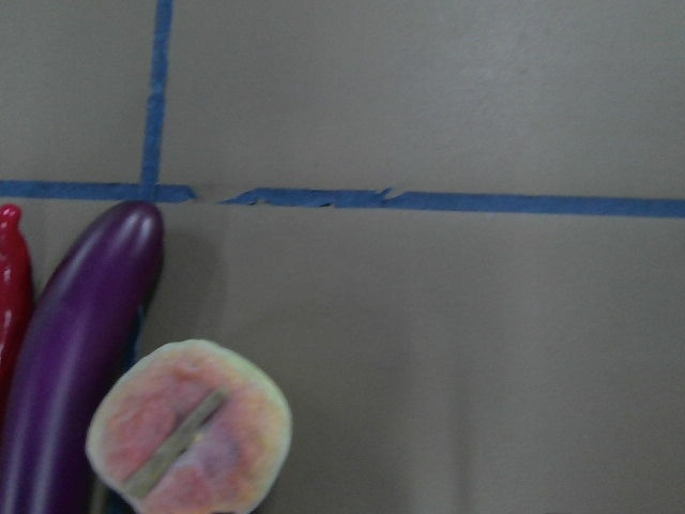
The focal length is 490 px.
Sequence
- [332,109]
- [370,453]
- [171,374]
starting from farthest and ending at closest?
[332,109] > [370,453] > [171,374]

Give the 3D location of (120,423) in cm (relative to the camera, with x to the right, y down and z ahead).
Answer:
(-8.5, 6.4, 18.8)

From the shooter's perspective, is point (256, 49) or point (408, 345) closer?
point (408, 345)

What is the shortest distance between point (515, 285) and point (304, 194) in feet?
0.40

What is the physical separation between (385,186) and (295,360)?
0.337ft

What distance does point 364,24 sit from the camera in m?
0.28

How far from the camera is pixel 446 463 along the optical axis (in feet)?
0.80

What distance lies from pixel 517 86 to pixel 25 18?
290mm

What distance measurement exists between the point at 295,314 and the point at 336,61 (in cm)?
14.3

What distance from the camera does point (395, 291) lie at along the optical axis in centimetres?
25.7

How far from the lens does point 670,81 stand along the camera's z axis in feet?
0.87

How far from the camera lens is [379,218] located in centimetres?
26.3

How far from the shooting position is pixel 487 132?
0.27m

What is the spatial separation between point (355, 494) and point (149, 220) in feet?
0.55

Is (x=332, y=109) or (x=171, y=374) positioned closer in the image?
(x=171, y=374)

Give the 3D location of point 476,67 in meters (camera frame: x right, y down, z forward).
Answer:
(0.073, -0.103, 0.273)

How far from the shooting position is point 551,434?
0.798ft

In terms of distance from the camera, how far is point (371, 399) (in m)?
0.25

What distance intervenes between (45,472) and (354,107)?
0.23 m

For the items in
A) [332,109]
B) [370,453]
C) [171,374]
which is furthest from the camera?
[332,109]

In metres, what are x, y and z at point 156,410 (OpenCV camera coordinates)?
(-0.072, 0.060, 0.190)

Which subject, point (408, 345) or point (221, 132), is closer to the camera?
point (408, 345)

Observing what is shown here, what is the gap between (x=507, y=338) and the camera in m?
0.25
